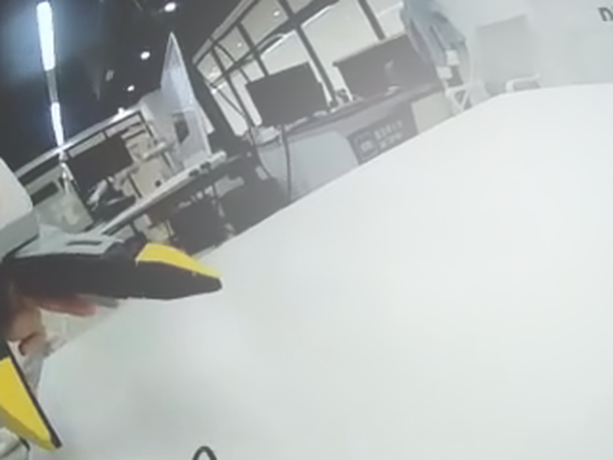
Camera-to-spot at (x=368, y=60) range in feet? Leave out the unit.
9.9

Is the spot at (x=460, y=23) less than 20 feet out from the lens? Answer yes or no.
yes

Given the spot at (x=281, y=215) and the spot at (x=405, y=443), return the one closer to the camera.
spot at (x=405, y=443)

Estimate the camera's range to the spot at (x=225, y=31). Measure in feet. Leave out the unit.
15.2

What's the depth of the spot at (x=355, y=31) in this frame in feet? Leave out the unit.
11.9

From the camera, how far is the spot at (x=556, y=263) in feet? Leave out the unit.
0.8

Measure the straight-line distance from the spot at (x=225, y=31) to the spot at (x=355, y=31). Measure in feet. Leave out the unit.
6.0

